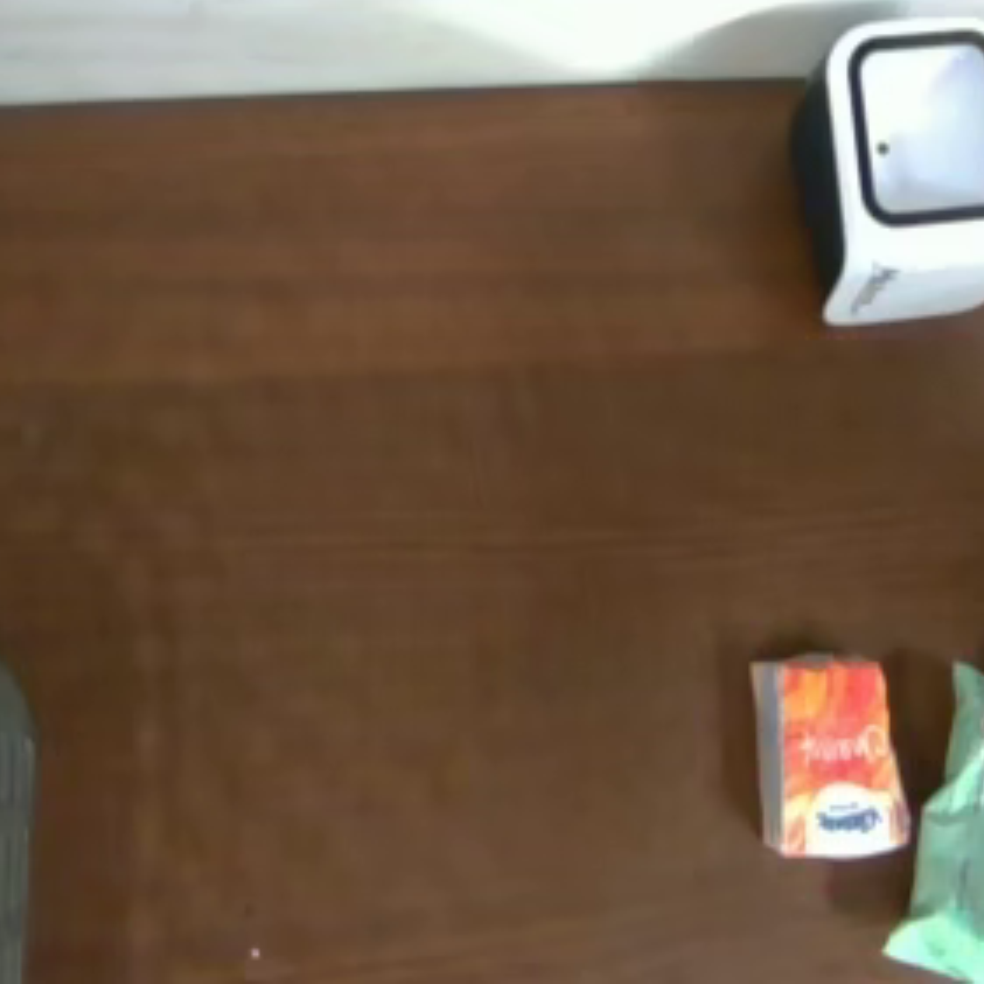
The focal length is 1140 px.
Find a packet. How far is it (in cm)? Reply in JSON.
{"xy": [831, 793], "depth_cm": 45.9}
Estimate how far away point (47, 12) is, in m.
0.52
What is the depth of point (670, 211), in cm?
57.9
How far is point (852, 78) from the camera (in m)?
0.51
